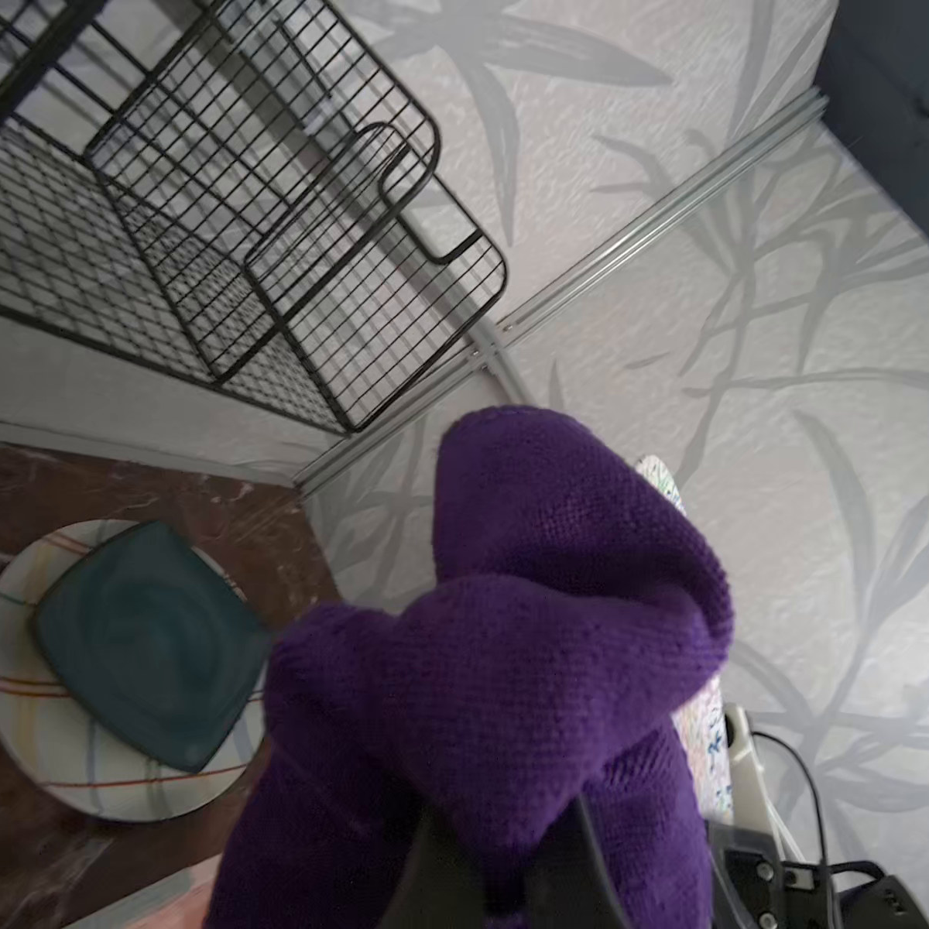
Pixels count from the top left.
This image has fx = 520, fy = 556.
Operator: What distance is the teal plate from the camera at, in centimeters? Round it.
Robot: Roughly 45 centimetres from the viewpoint.
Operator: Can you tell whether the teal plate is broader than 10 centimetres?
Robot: Yes
